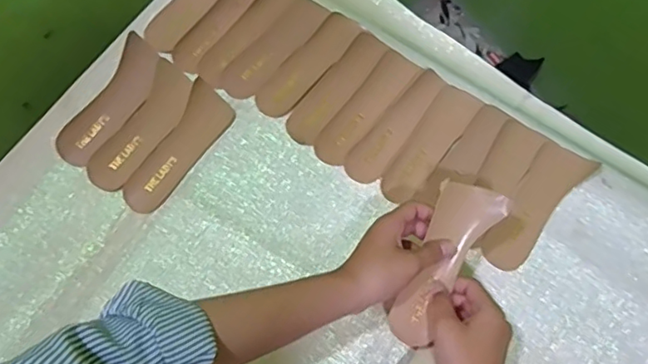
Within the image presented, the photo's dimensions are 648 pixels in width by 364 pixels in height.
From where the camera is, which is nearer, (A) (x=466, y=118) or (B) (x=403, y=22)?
(A) (x=466, y=118)

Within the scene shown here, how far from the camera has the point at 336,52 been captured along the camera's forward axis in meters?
0.634

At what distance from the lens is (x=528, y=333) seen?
55.1 centimetres

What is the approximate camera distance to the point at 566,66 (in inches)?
50.27

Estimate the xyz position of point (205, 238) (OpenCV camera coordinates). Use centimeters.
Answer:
(-12.1, 5.7, 58.5)

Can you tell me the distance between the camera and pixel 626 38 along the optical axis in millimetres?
1089

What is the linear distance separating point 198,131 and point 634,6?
2.834ft

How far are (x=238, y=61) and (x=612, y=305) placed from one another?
46.4cm

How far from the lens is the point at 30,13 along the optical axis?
0.848 meters

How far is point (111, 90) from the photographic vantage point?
0.617 meters

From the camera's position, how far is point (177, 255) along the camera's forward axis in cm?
57.9

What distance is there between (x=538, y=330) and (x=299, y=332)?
25.0 cm

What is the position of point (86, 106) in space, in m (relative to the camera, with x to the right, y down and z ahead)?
(-0.254, -0.081, 0.609)

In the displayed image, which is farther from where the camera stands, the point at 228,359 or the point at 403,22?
the point at 403,22

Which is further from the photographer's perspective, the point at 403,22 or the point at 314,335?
the point at 403,22

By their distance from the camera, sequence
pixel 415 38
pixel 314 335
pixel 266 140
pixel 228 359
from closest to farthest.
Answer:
pixel 228 359 → pixel 314 335 → pixel 266 140 → pixel 415 38

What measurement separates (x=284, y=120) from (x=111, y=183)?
19.4cm

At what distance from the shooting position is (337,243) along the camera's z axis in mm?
589

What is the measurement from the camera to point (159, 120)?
0.614 m

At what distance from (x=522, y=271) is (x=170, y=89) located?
0.417 metres

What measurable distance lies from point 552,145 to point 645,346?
21.5cm

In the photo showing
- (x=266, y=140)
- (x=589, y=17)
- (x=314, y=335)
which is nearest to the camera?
(x=314, y=335)

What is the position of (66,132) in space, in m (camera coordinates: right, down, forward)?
(-0.271, -0.052, 0.597)
